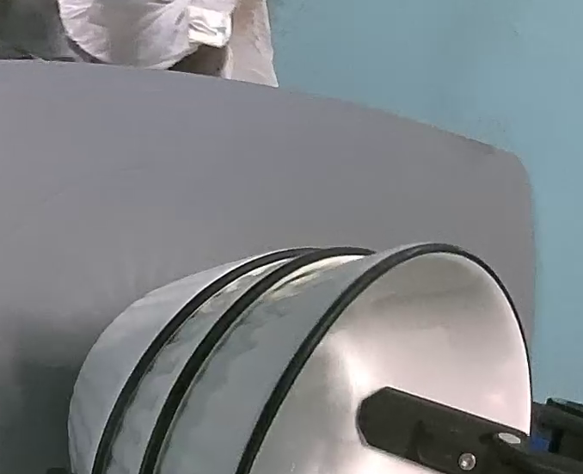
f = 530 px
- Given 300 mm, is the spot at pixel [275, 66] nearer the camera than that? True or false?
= false
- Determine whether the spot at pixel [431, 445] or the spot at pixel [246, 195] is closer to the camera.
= spot at pixel [431, 445]
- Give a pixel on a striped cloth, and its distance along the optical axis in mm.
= not visible
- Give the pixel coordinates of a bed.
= not in frame
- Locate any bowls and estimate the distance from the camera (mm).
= [220, 419], 80 mm
